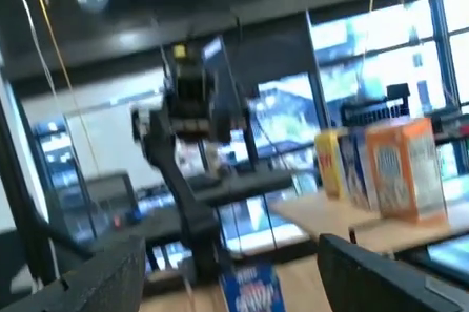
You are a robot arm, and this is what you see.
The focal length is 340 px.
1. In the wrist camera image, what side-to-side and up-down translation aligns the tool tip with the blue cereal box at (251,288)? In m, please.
0.052 right and 0.221 down
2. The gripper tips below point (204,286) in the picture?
no
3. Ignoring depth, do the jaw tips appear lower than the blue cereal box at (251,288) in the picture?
no
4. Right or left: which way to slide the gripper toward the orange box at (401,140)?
right
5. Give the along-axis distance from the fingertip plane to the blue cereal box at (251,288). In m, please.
0.276
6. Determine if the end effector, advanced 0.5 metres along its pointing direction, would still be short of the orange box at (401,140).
no
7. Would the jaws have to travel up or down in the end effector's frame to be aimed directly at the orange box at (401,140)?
down
